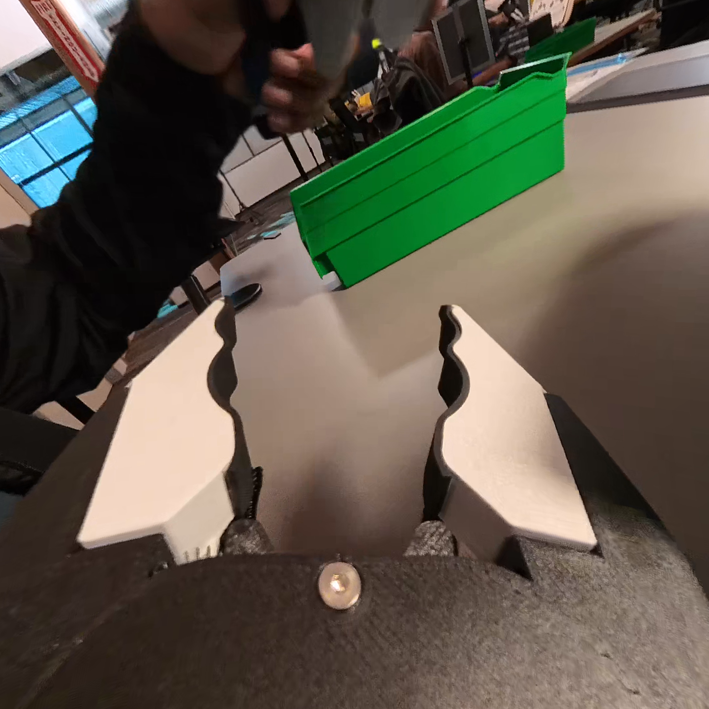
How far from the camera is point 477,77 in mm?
1993

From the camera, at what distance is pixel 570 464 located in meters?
0.076

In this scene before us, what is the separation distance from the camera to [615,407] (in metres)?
0.179

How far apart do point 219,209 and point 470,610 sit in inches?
13.05

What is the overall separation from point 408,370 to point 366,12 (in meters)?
0.219

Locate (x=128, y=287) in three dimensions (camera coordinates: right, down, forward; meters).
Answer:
(-0.202, -0.061, 0.315)

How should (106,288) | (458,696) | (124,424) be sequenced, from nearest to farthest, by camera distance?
(458,696) → (124,424) → (106,288)

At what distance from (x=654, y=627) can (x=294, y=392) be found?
259mm

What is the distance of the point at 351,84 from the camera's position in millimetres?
3877

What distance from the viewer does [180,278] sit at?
0.338 metres

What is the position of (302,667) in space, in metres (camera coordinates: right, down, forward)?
(-0.006, 0.037, 0.045)

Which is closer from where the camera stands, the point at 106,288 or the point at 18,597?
the point at 18,597

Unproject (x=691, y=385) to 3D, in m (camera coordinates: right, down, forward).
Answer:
(0.151, 0.013, 0.172)

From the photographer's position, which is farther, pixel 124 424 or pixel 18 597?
pixel 124 424

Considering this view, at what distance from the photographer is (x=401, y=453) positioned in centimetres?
21.1

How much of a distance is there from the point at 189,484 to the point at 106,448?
21 mm

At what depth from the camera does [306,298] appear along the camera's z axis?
16.86 inches

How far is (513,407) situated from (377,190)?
0.311m

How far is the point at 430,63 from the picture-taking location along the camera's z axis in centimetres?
185.9

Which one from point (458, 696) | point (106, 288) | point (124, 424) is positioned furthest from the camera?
point (106, 288)

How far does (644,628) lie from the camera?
55mm

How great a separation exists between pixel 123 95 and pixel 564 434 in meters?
0.298
